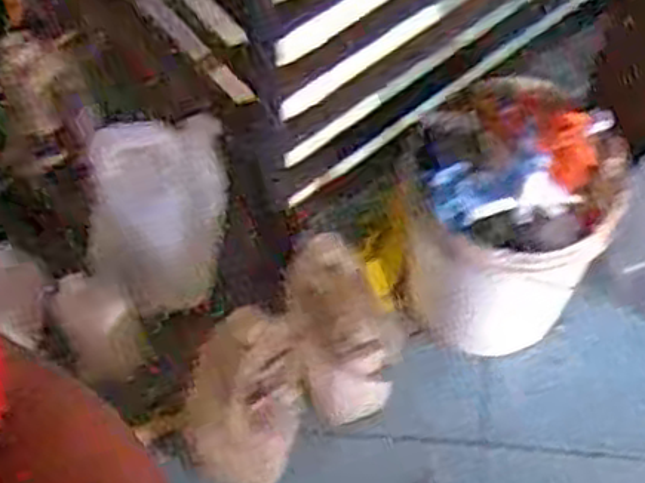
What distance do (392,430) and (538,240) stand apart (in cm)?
43.7

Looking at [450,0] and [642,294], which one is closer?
[450,0]

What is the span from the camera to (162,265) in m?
1.545

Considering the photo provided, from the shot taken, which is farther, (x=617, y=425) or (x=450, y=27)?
(x=617, y=425)

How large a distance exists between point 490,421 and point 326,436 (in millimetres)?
265

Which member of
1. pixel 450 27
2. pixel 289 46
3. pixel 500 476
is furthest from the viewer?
pixel 500 476

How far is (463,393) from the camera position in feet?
5.212

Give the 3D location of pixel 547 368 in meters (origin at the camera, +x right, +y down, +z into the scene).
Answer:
(0.373, 0.210, 1.605)

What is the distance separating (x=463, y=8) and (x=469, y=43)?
0.202 ft

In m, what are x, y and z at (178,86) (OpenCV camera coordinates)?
(-0.184, -0.199, 1.332)

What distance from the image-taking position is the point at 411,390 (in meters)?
1.595

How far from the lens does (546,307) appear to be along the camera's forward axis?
152.1 cm

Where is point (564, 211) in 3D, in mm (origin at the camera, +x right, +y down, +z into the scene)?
(330, -42, 1333)

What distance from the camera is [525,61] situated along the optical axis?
1.526 meters

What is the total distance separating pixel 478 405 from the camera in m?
1.582

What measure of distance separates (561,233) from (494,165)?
13.5 cm

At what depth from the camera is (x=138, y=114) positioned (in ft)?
4.475

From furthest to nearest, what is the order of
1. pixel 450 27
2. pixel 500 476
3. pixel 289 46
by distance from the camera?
pixel 500 476 → pixel 450 27 → pixel 289 46

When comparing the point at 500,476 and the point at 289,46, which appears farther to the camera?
the point at 500,476

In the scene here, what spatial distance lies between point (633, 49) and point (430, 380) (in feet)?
2.011

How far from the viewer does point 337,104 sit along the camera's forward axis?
4.404 feet

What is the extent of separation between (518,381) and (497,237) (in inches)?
13.88

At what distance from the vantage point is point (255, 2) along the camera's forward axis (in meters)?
1.189
